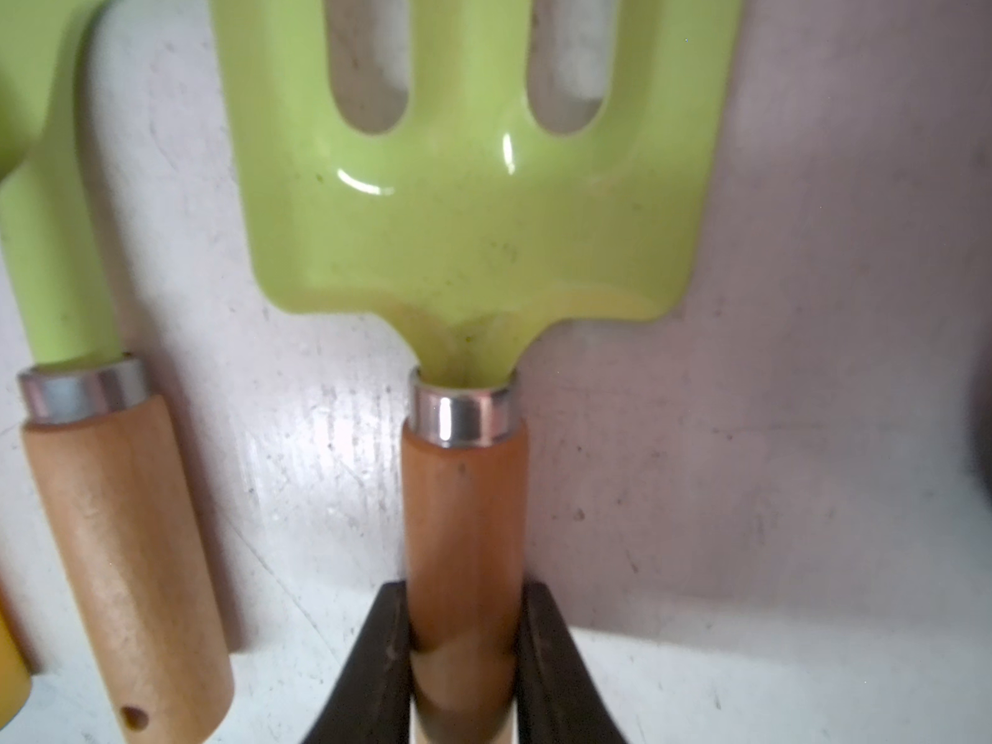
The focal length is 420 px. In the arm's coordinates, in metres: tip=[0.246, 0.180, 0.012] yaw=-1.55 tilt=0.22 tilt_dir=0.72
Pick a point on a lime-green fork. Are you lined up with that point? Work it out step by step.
Lime-green fork: pixel (464, 216)
Where the gripper would land: (475, 608)
Error right in the image: about -0.002 m
Error up in the image: about 0.079 m
Image right, in the arm's axes = (cos(yaw), sin(yaw)) = (cos(-1.55), sin(-1.55)) = (0.021, -1.000)
Image up, in the arm's axes = (-sin(yaw), cos(yaw)) = (1.000, 0.021)
Move = error right * image right + error up * image up = -0.002 * (0.021, -1.000) + 0.079 * (1.000, 0.021) = (0.079, 0.004) m
New position = tip + move = (0.246, 0.180) + (0.079, 0.004) = (0.325, 0.184) m
Length of the move = sqrt(0.079^2 + 0.004^2) = 0.079 m
Lined up (within 0.02 m)? 0.079 >= 0.02, so no
